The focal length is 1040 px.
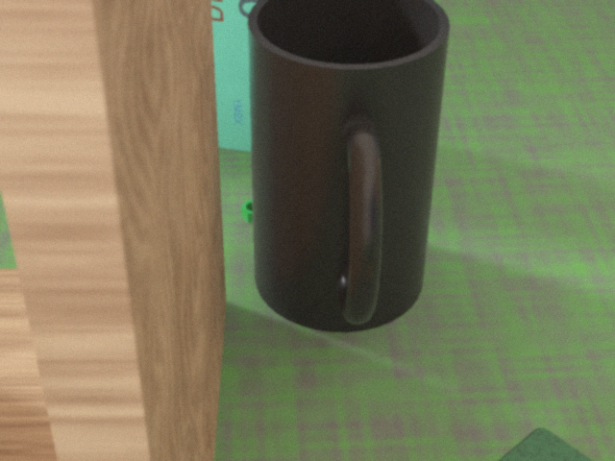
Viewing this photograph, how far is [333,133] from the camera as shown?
33.0 centimetres

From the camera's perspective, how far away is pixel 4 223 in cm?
43.3

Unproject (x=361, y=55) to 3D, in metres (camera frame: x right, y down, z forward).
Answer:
(0.020, -0.065, 0.383)

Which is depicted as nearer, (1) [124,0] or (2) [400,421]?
(1) [124,0]

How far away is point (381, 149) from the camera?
1.101 ft

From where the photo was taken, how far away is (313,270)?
0.367 meters

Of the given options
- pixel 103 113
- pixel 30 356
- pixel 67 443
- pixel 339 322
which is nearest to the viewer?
pixel 103 113

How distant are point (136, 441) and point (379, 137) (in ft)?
0.567

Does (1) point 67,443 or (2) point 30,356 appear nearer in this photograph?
(1) point 67,443

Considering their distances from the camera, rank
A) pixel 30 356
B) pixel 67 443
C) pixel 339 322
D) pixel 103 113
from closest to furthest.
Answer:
pixel 103 113 → pixel 67 443 → pixel 30 356 → pixel 339 322

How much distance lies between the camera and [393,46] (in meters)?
0.375

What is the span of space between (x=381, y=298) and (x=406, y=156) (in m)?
0.060

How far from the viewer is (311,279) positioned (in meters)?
0.370

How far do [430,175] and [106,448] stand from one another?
20.4 centimetres

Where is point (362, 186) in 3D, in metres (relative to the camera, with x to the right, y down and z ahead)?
(0.016, -0.013, 0.308)

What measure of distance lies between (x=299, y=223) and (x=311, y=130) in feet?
0.128

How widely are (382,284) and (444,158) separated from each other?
11.9 centimetres

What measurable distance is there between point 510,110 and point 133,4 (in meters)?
0.368

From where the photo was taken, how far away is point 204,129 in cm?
29.5

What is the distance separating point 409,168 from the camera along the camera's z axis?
0.347 metres

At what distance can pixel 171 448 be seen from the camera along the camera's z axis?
0.218m

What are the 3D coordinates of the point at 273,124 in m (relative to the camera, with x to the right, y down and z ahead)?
(-0.011, -0.035, 0.340)
